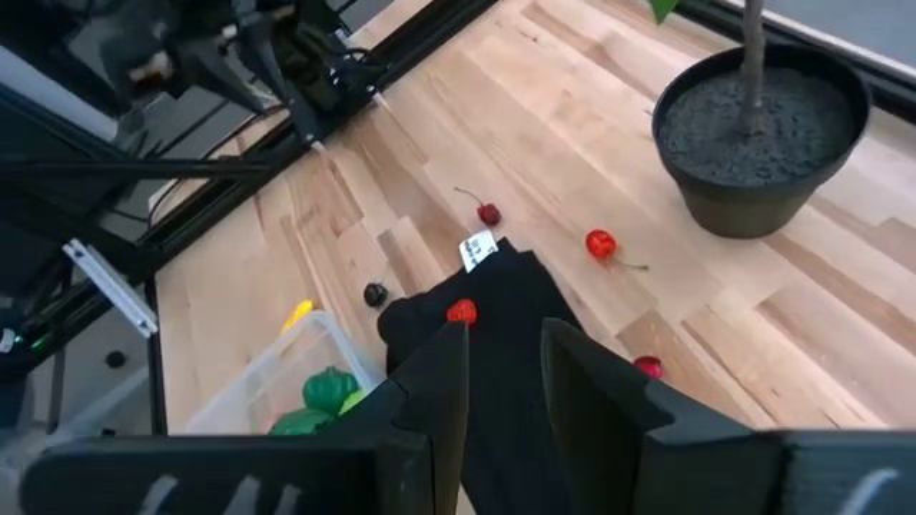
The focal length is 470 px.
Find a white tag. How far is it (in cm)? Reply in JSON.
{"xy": [478, 245], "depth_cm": 45.9}
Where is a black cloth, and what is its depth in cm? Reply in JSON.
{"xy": [513, 478], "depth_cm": 34.3}
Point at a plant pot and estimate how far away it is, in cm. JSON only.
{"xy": [742, 205], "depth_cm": 29.8}
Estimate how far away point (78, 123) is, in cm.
293.8
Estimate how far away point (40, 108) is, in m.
2.739
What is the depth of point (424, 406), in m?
0.065
